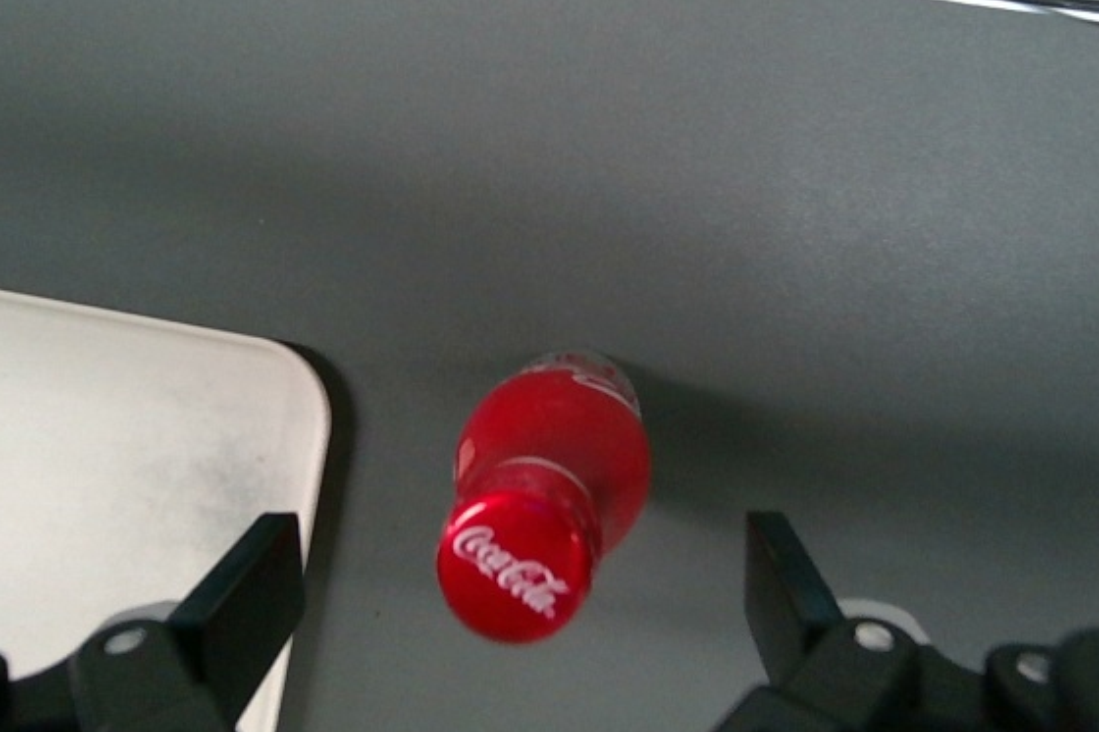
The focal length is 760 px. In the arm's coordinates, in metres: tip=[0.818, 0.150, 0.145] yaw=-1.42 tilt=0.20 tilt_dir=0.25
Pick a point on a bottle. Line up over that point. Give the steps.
Bottle: at (548, 471)
Going straight down, the gripper lands at: (515, 527)
Error right in the picture: about 0.007 m
Error up in the picture: about 0.015 m
Picture right, in the arm's axes = (cos(yaw), sin(yaw)) = (cos(-1.42), sin(-1.42)) = (0.150, -0.989)
Picture up, in the arm's axes = (-sin(yaw), cos(yaw)) = (0.989, 0.150)
Move = error right * picture right + error up * picture up = 0.007 * (0.150, -0.989) + 0.015 * (0.989, 0.150) = (0.016, -0.005) m
Goal = tip + move = (0.818, 0.150) + (0.016, -0.005) = (0.834, 0.145) m
Length of the move = sqrt(0.016^2 + (-0.005)^2) = 0.017 m
Lined up to begin with (within 0.02 m)? 0.017 < 0.02, so yes
